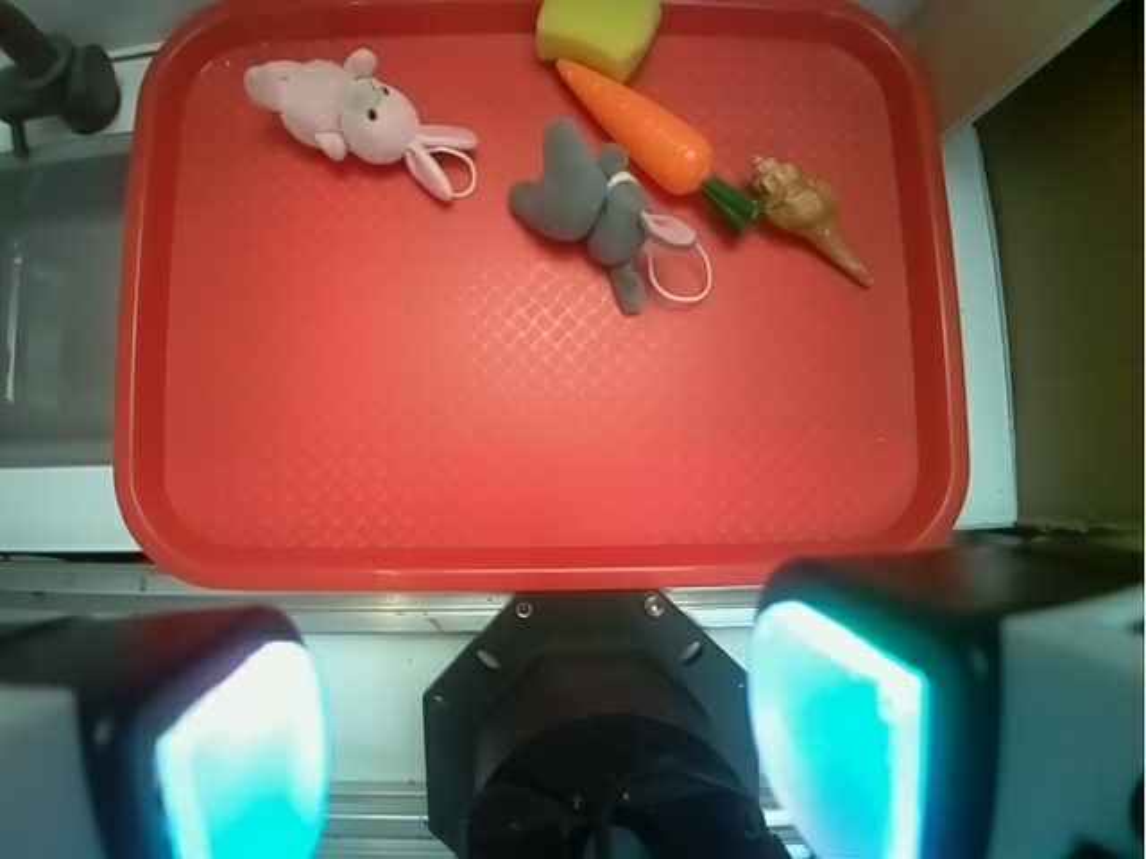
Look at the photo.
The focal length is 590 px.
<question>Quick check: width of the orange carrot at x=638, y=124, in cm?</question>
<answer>2.5 cm</answer>
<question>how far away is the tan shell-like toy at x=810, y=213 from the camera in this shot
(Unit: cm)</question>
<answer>27.0 cm</answer>
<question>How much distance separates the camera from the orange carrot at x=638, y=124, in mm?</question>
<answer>270 mm</answer>
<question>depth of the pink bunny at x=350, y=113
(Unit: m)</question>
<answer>0.256 m</answer>
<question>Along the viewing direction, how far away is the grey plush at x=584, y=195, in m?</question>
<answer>0.251 m</answer>
